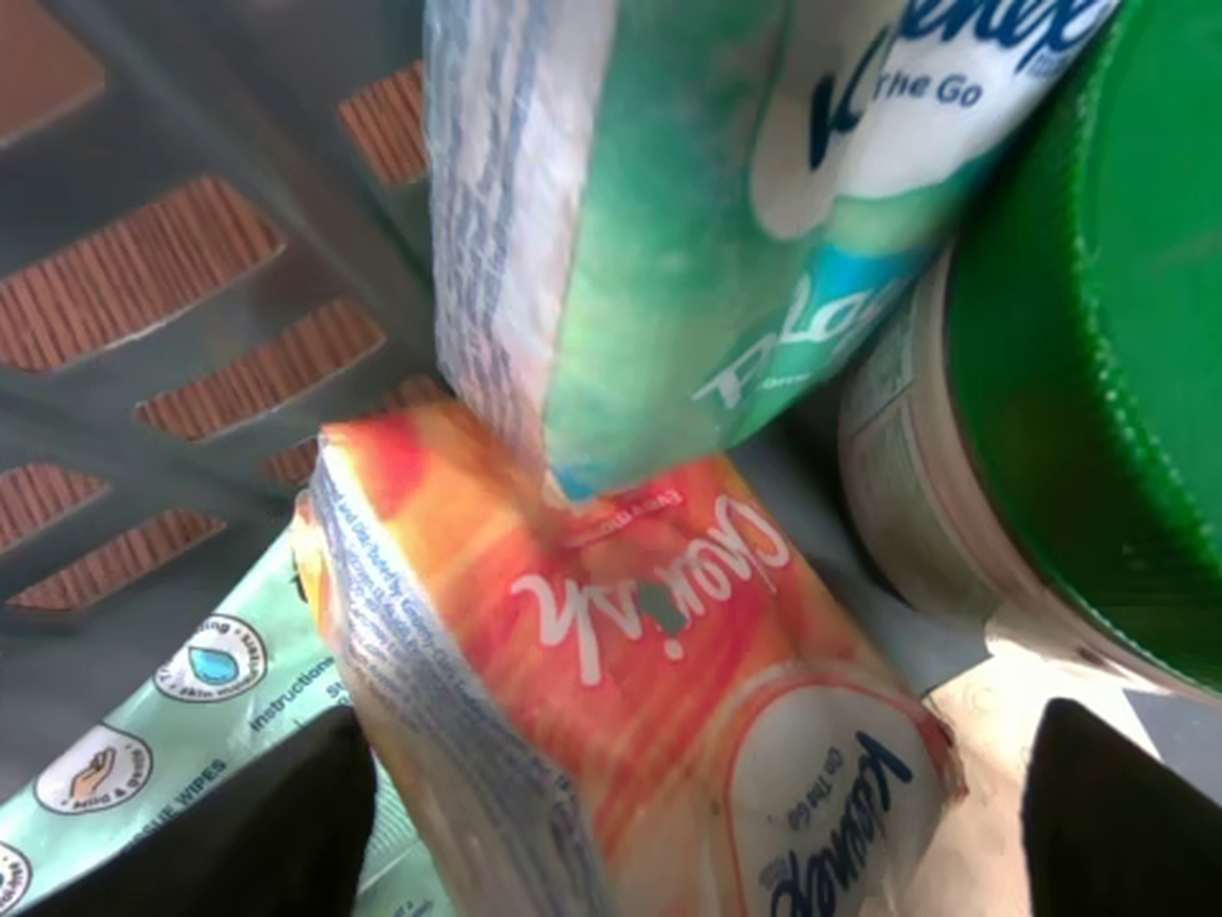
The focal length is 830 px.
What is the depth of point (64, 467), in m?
0.083
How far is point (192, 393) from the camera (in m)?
0.083
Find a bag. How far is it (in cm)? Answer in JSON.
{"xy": [660, 747], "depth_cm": 8.1}
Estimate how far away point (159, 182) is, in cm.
6.0
